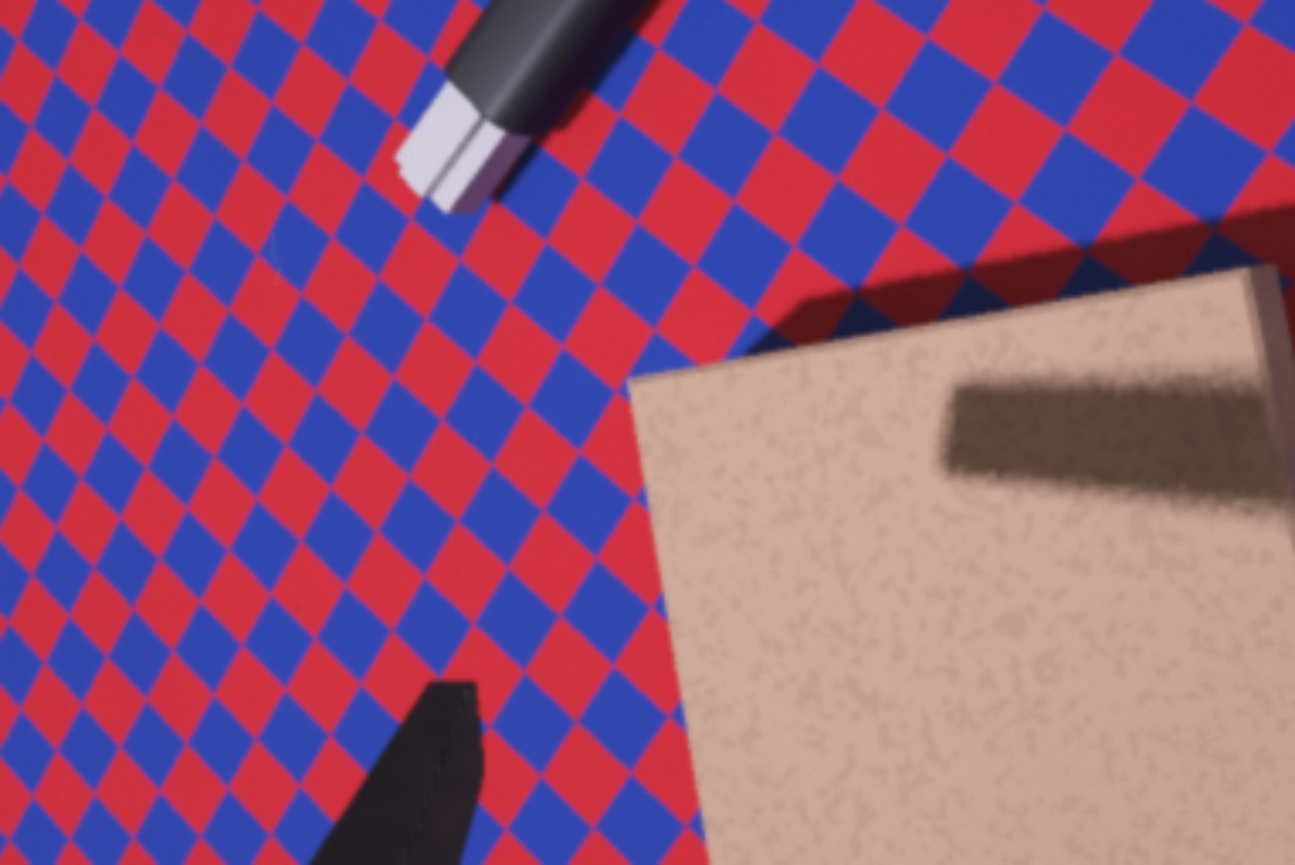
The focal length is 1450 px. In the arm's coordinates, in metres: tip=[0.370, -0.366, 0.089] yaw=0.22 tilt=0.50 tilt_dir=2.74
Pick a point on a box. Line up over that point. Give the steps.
Box: pixel (1032, 707)
Where the gripper would land: (1053, 587)
Offset right in the picture ~ -0.003 m
Offset up in the picture ~ -0.013 m
Picture right, in the arm's axes = (cos(yaw), sin(yaw)) = (cos(0.22), sin(0.22)) = (0.976, 0.218)
Picture up, in the arm's axes = (-sin(yaw), cos(yaw)) = (-0.218, 0.976)
Move = offset right * picture right + offset up * picture up = -0.003 * (0.976, 0.218) + (-0.013) * (-0.218, 0.976) = (0.000, -0.013) m
Target = tip + move = (0.370, -0.366) + (0.000, -0.013) = (0.370, -0.379) m
Distance to move = sqrt(0.000**2 + (-0.013)**2) = 0.013 m
Lined up to begin with (within 0.02 m)? 0.013 < 0.02, so yes
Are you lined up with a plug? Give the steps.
Plug: pixel (544, 35)
Where the gripper would land: (1053, 587)
Offset right in the picture ~ -0.069 m
Offset up in the picture ~ 0.064 m
Picture right, in the arm's axes = (cos(yaw), sin(yaw)) = (cos(0.22), sin(0.22)) = (0.976, 0.218)
Picture up, in the arm's axes = (-sin(yaw), cos(yaw)) = (-0.218, 0.976)
Move = offset right * picture right + offset up * picture up = -0.069 * (0.976, 0.218) + 0.064 * (-0.218, 0.976) = (-0.081, 0.047) m
Target = tip + move = (0.370, -0.366) + (-0.081, 0.047) = (0.289, -0.319) m
Distance to move = sqrt((-0.081)**2 + 0.047**2) = 0.094 m
Lined up (within 0.02 m)? 0.094 >= 0.02, so no
